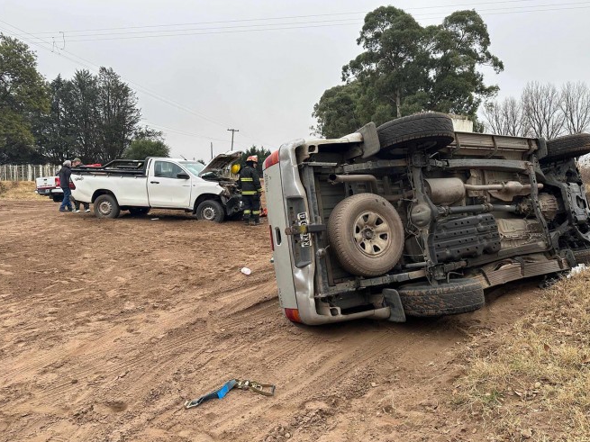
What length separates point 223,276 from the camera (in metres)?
6.61

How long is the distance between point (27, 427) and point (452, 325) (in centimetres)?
353

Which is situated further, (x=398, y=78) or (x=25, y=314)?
(x=398, y=78)

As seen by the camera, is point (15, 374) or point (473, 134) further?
point (473, 134)

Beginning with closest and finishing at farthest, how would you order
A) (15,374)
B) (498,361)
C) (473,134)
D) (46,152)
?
1. (498,361)
2. (15,374)
3. (473,134)
4. (46,152)

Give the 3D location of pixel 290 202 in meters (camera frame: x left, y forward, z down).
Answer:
(0.04, 3.81, -0.17)

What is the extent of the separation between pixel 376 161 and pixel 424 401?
2.20m

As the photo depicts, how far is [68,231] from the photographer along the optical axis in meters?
9.77

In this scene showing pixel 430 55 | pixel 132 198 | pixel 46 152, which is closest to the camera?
pixel 132 198

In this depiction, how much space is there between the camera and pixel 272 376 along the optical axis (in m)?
3.34

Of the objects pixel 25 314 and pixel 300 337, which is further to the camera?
pixel 25 314

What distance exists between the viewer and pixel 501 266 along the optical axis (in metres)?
4.58

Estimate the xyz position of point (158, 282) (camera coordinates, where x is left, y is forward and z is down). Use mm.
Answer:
(2087, 6369, 934)

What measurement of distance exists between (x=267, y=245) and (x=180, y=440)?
6264 millimetres

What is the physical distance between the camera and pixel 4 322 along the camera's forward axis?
189 inches

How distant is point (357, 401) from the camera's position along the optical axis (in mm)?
2877

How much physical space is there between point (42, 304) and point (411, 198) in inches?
188

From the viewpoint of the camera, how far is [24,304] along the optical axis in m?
5.39

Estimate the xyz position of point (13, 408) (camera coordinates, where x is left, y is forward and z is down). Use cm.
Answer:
(208, 312, 139)

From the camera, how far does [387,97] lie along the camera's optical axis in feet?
94.8

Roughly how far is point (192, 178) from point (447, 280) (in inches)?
342

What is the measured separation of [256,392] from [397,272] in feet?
5.79

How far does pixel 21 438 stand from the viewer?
9.00ft
